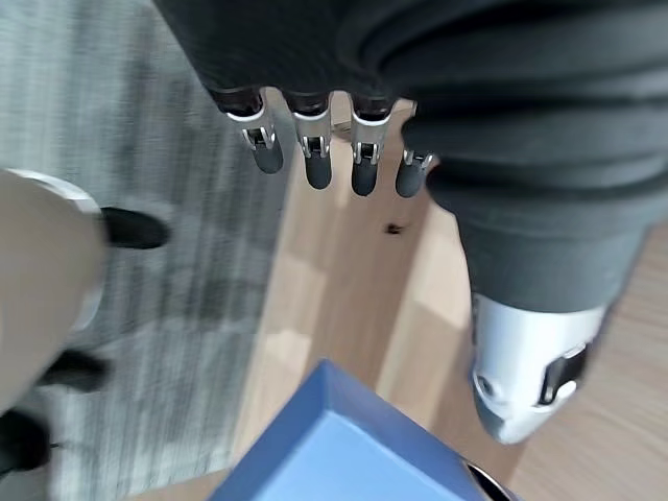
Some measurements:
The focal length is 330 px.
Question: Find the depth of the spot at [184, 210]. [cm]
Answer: 63.3 cm

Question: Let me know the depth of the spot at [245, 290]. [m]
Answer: 0.732 m

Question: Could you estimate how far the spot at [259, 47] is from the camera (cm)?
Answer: 6.5 cm

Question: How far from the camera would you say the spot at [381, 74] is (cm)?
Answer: 6.0 cm

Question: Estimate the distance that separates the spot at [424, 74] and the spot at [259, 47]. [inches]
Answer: 1.4 in

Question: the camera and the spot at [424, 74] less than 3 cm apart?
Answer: Nope

